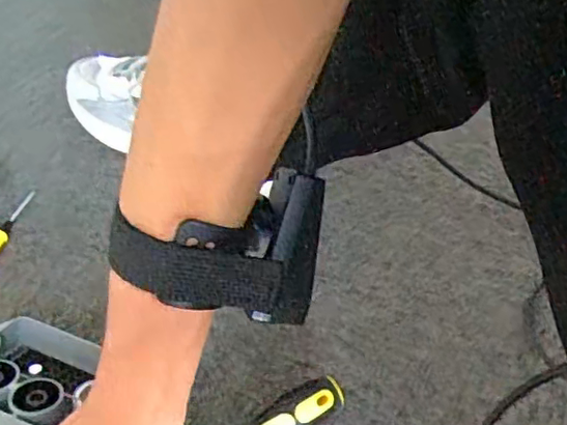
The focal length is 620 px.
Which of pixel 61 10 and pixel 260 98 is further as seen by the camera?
pixel 61 10

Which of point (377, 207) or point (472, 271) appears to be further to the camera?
point (377, 207)

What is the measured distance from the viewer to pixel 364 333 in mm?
505

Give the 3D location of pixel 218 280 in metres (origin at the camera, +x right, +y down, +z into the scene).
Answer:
(-0.025, 0.026, 0.233)

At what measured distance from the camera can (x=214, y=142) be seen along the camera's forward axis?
0.696ft

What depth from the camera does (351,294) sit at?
21.06 inches

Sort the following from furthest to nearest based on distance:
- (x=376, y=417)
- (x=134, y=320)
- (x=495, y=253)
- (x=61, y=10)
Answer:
(x=61, y=10)
(x=495, y=253)
(x=376, y=417)
(x=134, y=320)

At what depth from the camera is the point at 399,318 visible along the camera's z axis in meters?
0.514

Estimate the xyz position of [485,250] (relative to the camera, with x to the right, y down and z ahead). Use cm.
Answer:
(19.0, 3.6, 57.5)

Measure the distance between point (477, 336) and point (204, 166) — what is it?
0.361m

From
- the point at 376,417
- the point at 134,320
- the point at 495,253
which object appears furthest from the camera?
the point at 495,253

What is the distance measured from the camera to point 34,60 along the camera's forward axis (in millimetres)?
815

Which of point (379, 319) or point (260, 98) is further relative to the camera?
point (379, 319)

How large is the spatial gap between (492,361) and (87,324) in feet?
1.078

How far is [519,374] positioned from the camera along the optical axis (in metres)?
0.475

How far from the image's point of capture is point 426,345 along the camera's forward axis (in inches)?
19.52

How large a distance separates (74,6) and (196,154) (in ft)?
2.587

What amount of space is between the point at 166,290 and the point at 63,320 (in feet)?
1.040

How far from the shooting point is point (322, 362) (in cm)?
48.0

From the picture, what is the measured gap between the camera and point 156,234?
23.1 cm

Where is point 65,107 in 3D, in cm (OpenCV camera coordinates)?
(-25.2, -12.2, 71.8)

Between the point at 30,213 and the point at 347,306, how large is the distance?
1.035 ft

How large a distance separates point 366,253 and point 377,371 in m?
0.126
